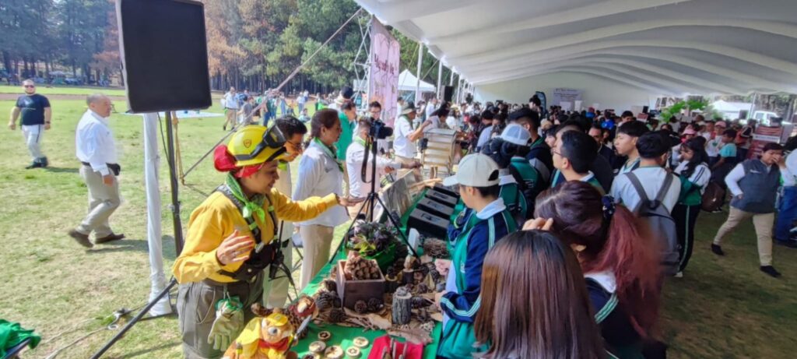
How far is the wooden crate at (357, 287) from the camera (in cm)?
213.1
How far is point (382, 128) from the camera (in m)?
2.998
